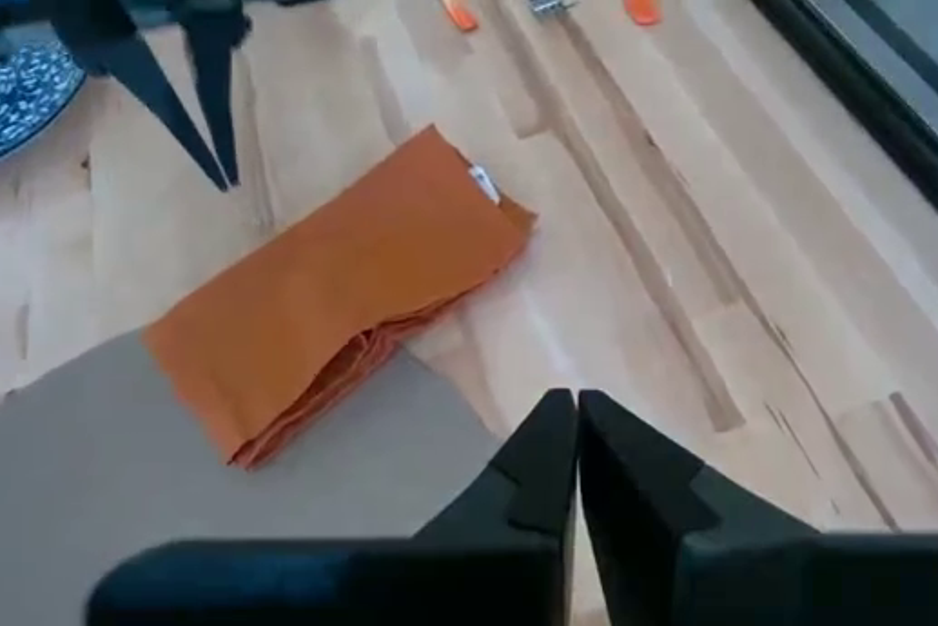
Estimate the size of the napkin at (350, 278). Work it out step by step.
Actual size ≈ 22.6 cm
Edge pixels: (189, 408), (474, 180)
Size in pixels = √((474 - 189)² + (408 - 180)²) = 365 px
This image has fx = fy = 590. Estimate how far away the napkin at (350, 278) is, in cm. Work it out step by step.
Distance = focal length · actual size / size in pixels = 590 · 22.6 / 365 = 36.5 cm
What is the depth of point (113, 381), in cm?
36.1
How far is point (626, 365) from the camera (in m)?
0.347
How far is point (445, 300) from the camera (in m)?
0.365
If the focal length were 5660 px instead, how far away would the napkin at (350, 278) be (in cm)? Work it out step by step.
Distance = focal length · actual size / size in pixels = 5660 · 22.6 / 365 = 350.5 cm
